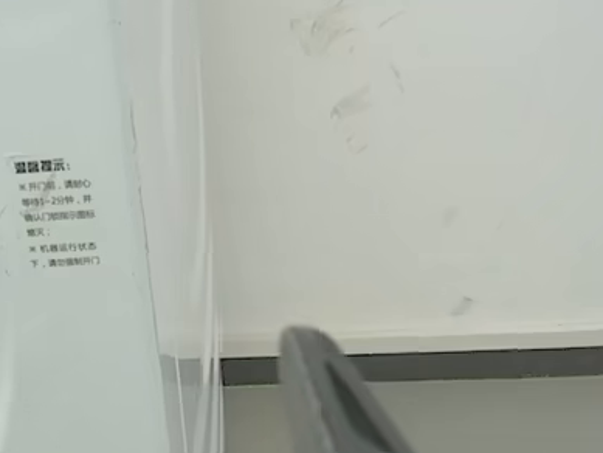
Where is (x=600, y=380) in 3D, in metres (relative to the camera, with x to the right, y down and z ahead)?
(0.373, 0.200, 1.070)

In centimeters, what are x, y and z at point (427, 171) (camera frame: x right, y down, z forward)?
(13.9, -6.2, 95.8)

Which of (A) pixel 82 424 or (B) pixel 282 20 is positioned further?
(B) pixel 282 20

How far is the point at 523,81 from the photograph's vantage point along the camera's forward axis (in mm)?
924

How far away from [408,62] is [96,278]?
0.657 metres

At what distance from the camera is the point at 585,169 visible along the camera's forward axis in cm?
96.5

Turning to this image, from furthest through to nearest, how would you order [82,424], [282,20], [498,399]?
[498,399], [282,20], [82,424]

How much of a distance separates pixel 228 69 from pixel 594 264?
1.618 ft

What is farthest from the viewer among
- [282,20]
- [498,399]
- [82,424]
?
[498,399]

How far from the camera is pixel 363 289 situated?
3.324 ft

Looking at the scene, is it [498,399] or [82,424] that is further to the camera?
[498,399]

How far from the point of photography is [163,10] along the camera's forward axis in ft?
1.371

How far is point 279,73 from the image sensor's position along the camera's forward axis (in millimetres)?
905

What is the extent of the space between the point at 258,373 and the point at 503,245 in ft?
1.131

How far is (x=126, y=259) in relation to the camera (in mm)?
311

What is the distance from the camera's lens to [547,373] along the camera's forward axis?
1.065 metres

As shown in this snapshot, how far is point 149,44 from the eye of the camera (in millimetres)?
349

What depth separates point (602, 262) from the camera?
39.71 inches

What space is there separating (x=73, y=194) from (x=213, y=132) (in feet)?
2.054

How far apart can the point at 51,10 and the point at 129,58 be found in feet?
0.111

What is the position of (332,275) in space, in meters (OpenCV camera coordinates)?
(0.036, 0.062, 1.006)

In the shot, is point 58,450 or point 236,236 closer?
point 58,450

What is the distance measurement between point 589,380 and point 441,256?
0.265 metres
